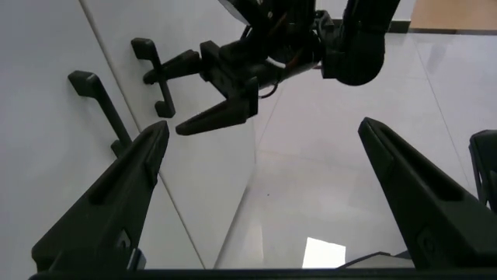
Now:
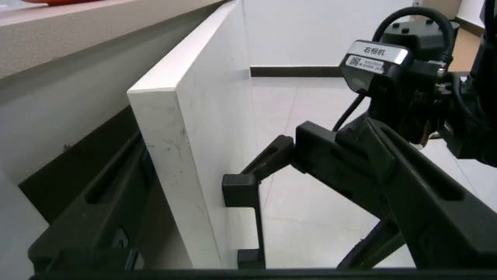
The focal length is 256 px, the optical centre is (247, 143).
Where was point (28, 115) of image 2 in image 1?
out of view
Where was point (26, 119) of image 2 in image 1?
out of view
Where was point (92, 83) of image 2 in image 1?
out of view
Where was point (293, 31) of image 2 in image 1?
out of view
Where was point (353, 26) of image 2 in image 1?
out of view
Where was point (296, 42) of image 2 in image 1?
out of view
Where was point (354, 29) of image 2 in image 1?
out of view
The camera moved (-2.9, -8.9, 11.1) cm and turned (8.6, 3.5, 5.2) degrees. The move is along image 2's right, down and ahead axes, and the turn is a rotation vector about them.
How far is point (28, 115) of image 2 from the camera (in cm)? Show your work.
Match in image 1: out of view, so can't triangulate
Depth by eye ≈ 15.8 cm
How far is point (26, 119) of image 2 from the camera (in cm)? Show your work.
Match in image 1: out of view, so can't triangulate
Depth by eye ≈ 15.7 cm
